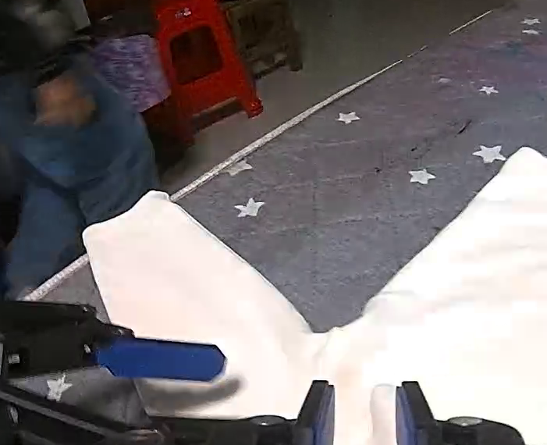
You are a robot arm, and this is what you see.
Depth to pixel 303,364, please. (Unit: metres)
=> 0.28
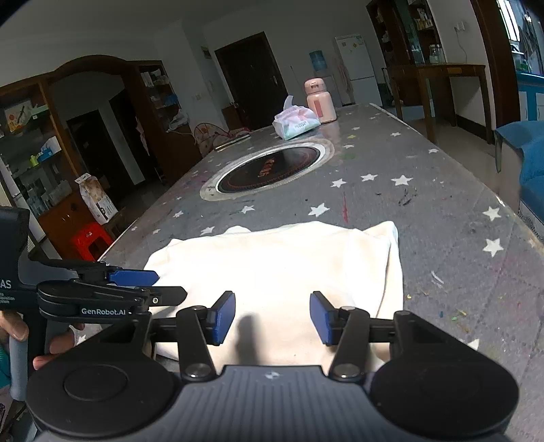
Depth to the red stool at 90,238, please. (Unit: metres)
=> 1.66
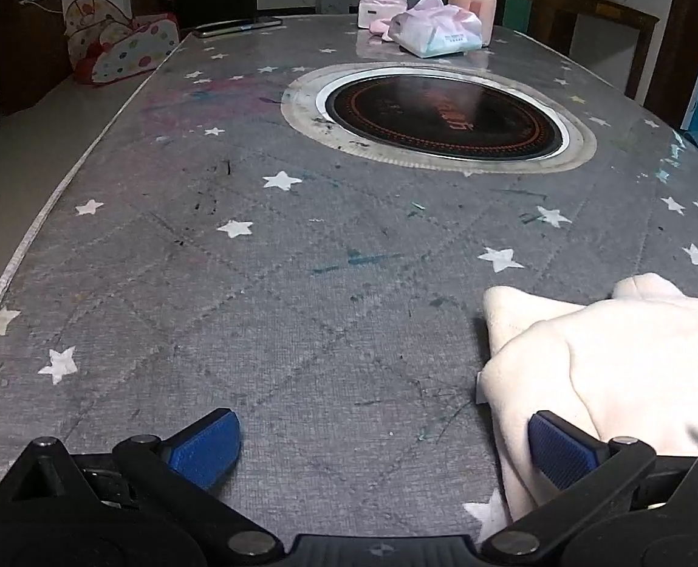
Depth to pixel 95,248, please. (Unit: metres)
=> 0.25
